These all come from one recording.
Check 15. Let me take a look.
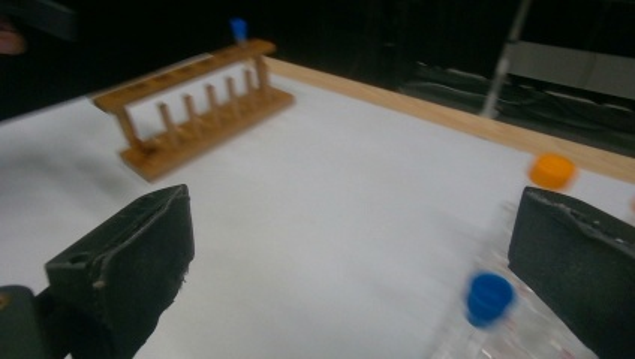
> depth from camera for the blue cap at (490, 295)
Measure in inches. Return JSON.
{"result_in": 4.8}
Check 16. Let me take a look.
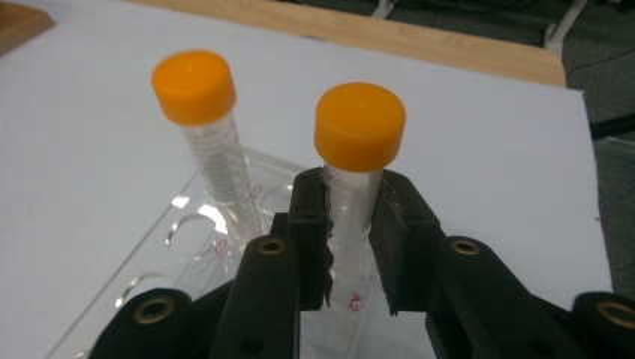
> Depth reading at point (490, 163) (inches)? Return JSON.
{"result_in": 8.6}
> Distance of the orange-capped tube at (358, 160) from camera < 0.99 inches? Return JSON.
{"result": false}
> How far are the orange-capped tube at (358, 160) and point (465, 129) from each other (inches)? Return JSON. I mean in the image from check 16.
{"result_in": 8.1}
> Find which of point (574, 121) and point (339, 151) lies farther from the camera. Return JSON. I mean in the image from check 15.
{"result": "point (574, 121)"}
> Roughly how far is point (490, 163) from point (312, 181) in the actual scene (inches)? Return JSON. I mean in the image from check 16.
{"result_in": 6.9}
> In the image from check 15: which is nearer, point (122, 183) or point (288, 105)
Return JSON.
{"result": "point (122, 183)"}
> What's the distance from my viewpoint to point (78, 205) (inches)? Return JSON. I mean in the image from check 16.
{"result_in": 8.1}
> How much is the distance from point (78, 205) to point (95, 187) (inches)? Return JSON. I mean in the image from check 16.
{"result_in": 0.6}
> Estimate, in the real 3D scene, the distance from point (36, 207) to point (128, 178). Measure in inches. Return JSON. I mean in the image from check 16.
{"result_in": 2.2}
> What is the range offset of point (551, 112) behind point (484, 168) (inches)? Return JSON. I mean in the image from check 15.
{"result_in": 51.8}
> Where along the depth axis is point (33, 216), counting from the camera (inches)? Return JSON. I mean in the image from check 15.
{"result_in": 12.6}
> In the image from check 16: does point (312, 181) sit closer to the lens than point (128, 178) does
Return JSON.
{"result": true}
